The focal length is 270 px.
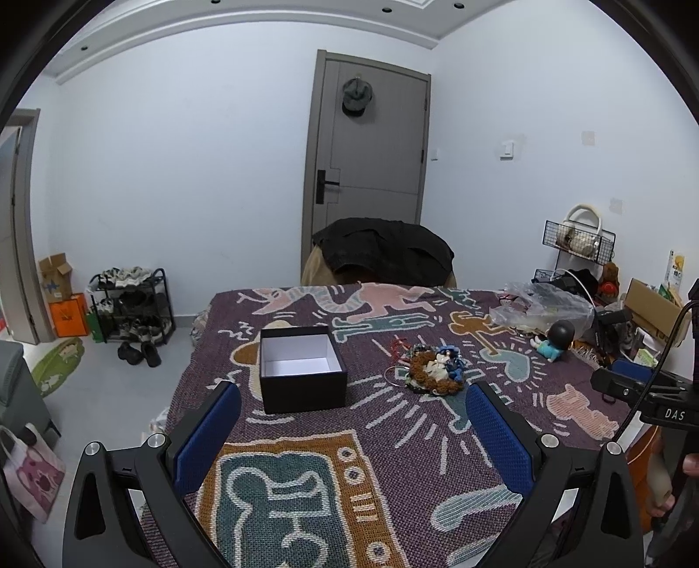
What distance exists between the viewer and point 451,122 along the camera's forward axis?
1.41 meters

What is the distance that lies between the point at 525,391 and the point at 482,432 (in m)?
0.36

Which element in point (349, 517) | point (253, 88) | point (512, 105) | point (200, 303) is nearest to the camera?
point (349, 517)

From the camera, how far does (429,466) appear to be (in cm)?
24.7

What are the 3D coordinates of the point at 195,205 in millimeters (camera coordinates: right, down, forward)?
(-1040, -655, 1491)

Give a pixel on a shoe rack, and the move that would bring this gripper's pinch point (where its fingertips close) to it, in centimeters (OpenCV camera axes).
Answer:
(131, 306), offset (-152.1, -1.7, 126.4)

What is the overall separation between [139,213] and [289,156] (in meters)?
1.13

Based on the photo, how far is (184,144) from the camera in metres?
1.29

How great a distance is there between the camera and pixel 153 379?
1.24 metres

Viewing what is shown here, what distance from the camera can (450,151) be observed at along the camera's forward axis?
4.885ft

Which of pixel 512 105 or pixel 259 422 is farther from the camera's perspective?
pixel 512 105

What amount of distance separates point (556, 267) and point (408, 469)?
106.6 centimetres

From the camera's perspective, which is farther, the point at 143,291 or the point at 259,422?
the point at 143,291

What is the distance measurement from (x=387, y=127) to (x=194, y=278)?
1.75 meters

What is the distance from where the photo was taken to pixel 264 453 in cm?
24.7

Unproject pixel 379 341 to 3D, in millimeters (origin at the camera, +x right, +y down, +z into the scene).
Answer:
(51, 69, 489)

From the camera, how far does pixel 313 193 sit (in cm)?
169.3

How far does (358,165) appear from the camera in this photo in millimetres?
1686

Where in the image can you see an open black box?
(302,369)
